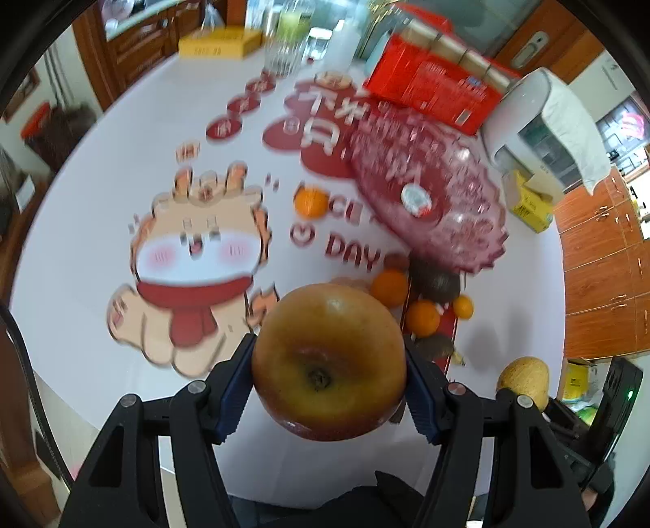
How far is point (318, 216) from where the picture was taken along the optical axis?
0.294 m

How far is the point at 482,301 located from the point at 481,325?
0.126 feet

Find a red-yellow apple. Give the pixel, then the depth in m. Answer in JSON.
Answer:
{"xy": [329, 361], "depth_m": 0.079}

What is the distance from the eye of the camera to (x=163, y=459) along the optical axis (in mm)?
191

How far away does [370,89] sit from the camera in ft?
1.317

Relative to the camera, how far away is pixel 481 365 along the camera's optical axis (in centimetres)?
31.6

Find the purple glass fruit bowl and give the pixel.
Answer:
[430, 195]

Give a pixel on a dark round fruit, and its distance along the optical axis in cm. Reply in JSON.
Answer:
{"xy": [434, 278], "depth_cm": 27.8}

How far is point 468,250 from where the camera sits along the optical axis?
0.981 feet

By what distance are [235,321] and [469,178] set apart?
420 mm

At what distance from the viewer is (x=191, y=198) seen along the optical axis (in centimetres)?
27.8

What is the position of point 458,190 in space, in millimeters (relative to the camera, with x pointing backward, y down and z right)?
(-364, -145, 231)

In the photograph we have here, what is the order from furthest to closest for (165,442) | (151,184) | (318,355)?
(151,184)
(165,442)
(318,355)

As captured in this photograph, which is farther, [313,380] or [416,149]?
[416,149]

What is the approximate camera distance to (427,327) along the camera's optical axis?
0.273 metres

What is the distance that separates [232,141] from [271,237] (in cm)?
17.1

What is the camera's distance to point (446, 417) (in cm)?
6.1

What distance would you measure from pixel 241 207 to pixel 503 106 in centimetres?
61.7

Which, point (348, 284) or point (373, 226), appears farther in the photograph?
point (373, 226)

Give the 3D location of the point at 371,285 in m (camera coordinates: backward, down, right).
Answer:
(-0.285, 0.011, 0.056)
